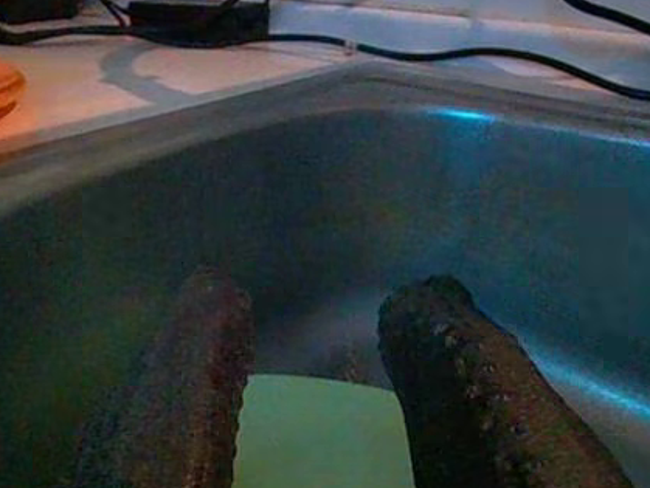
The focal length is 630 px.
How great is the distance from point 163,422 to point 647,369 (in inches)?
14.36

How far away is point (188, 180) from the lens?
315mm

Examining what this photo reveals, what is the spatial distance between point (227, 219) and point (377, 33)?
9.53 inches

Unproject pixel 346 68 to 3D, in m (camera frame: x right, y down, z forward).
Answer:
(0.015, -0.125, 0.449)

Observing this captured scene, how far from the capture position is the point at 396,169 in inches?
15.55

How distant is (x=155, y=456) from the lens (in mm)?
59

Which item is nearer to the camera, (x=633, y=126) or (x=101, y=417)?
(x=101, y=417)

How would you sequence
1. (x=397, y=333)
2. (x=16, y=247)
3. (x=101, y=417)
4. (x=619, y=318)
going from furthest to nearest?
(x=619, y=318) → (x=16, y=247) → (x=397, y=333) → (x=101, y=417)

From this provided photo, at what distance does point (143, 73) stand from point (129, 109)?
0.306 feet

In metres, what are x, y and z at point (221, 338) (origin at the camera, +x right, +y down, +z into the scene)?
(-0.013, 0.012, 0.078)

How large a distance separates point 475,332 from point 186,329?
36 millimetres

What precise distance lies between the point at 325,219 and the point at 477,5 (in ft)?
0.669

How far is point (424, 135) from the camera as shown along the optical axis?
0.391m

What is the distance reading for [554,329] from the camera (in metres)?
0.385

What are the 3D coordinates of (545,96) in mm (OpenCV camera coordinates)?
(132, -89, 388)

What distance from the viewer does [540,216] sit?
1.227 ft

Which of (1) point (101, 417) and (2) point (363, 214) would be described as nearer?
(1) point (101, 417)

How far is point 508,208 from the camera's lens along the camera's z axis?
1.254ft

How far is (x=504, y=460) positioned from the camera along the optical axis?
0.210 ft

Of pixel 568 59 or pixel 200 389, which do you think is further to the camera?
pixel 568 59

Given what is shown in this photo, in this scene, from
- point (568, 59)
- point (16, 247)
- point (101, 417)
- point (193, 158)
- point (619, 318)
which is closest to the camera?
point (101, 417)

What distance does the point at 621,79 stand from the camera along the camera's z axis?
1.339 ft

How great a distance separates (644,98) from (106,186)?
0.322 meters
